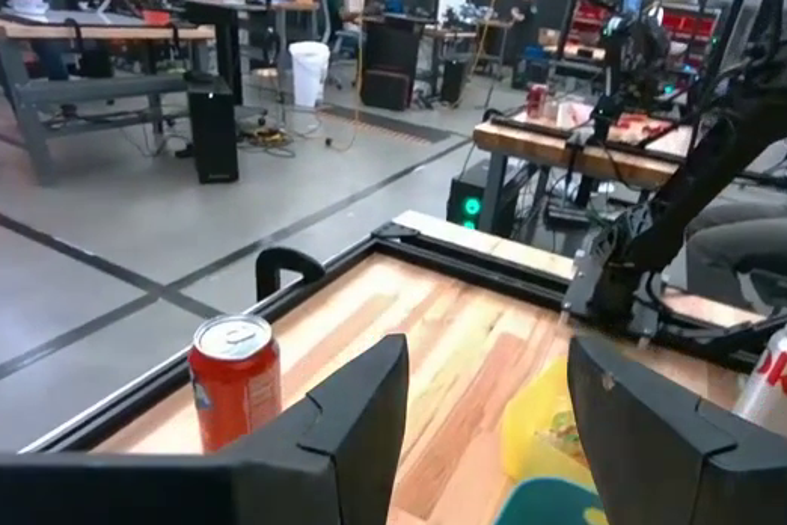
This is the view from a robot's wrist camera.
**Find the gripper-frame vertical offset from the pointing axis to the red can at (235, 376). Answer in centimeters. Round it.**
It's 14 centimeters down in the gripper's frame.

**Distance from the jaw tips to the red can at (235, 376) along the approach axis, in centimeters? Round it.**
About 22 centimeters, forward only.

